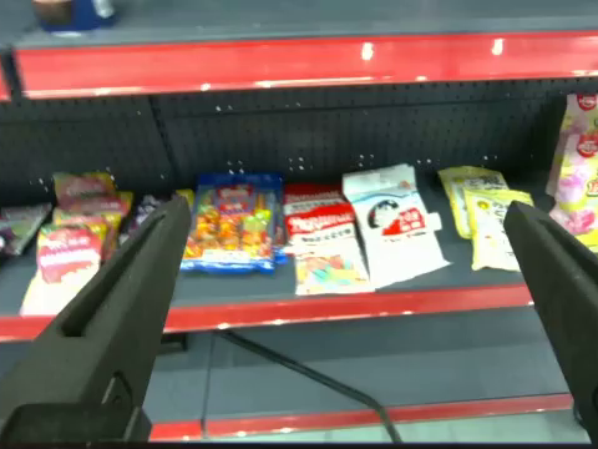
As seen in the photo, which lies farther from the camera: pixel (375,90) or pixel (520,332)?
pixel (520,332)
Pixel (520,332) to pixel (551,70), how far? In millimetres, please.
833
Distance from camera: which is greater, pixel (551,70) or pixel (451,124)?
pixel (451,124)
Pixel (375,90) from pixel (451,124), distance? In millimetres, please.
176
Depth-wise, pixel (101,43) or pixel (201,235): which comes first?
pixel (101,43)
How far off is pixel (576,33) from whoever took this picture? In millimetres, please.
368
